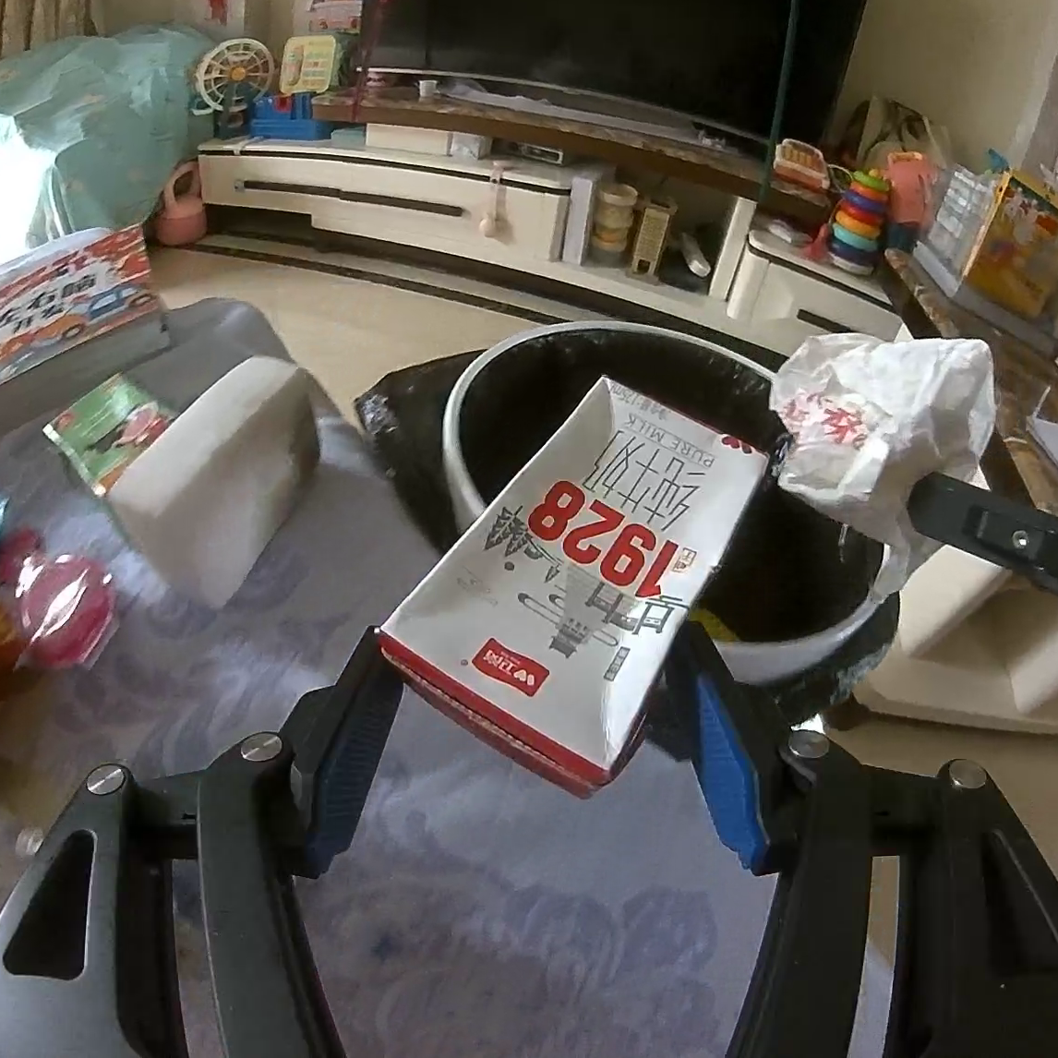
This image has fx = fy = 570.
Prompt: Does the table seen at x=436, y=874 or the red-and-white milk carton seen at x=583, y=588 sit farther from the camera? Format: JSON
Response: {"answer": "table"}

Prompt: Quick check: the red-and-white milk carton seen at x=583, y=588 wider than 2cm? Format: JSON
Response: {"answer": true}

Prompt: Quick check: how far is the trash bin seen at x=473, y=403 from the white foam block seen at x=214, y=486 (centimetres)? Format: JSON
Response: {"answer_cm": 11}

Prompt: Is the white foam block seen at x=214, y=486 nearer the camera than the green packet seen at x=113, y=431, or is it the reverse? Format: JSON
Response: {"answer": "white foam block"}

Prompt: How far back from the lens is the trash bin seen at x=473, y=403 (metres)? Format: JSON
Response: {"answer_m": 0.23}

